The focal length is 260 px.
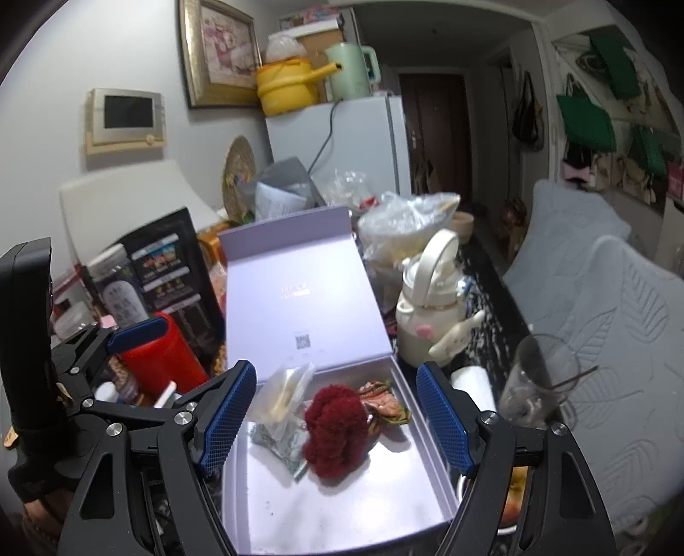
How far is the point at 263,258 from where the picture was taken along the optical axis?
0.430m

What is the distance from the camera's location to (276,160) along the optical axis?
907 millimetres

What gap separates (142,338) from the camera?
163mm

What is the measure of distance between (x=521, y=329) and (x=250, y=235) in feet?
1.652

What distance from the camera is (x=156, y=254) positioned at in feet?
1.107

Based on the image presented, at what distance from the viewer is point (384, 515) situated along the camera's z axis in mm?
201

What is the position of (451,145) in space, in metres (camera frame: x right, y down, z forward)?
(1.568, -2.009, 2.959)

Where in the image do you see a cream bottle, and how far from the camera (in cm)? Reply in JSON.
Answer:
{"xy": [432, 317], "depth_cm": 30.3}

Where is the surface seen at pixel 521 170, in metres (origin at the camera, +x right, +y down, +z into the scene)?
(1.625, -1.063, 1.711)

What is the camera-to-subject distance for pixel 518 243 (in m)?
1.792

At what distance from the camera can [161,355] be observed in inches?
11.15

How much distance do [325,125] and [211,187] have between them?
44.9 cm

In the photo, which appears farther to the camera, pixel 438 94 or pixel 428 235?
pixel 438 94

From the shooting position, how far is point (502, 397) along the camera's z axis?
0.255 meters

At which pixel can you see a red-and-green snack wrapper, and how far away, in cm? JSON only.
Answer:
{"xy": [383, 396], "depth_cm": 28.9}

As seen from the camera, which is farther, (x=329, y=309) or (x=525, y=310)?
(x=525, y=310)

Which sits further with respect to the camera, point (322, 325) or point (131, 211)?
point (131, 211)

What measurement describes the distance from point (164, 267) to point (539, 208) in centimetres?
98.8

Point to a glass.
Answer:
(539, 381)

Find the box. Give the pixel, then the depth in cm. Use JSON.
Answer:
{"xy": [325, 505], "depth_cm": 22.0}

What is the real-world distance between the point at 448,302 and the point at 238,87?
93.8 cm

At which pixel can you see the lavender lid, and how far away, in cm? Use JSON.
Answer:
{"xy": [299, 291], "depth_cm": 38.9}

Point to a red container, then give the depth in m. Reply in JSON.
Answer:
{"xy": [163, 364], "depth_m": 0.286}
